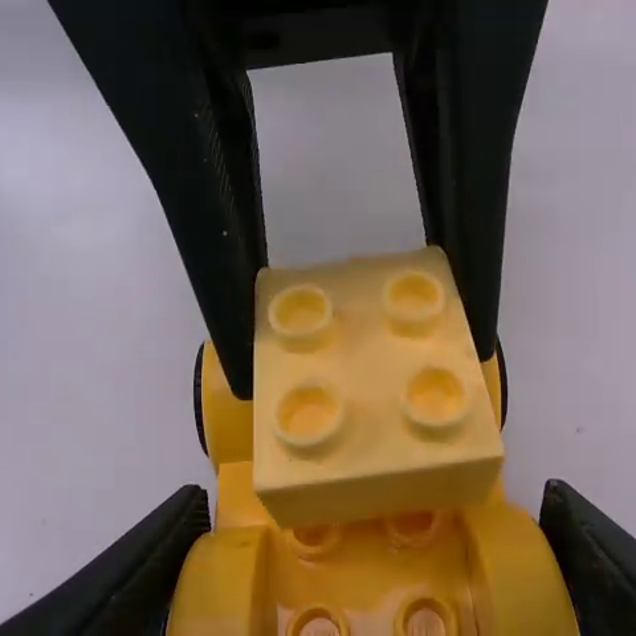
1. How far apart are the fingertips and the yellow block at pixel x=375, y=416?
(A) 6.3 cm
(B) 3.2 cm
B
